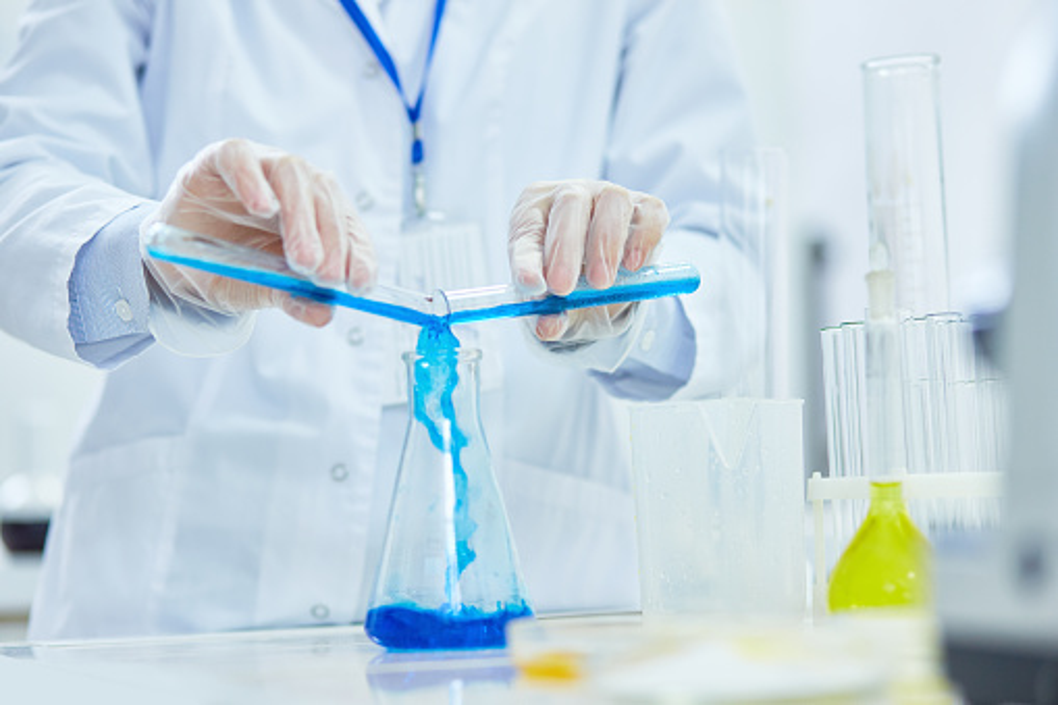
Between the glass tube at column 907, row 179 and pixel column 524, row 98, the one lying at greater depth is pixel column 524, row 98.
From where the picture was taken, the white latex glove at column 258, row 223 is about 1.026 metres away.
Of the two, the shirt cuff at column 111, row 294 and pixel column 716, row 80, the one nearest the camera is the shirt cuff at column 111, row 294.
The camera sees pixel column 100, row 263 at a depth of 1.116 metres.
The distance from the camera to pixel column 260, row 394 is 1.252 metres.
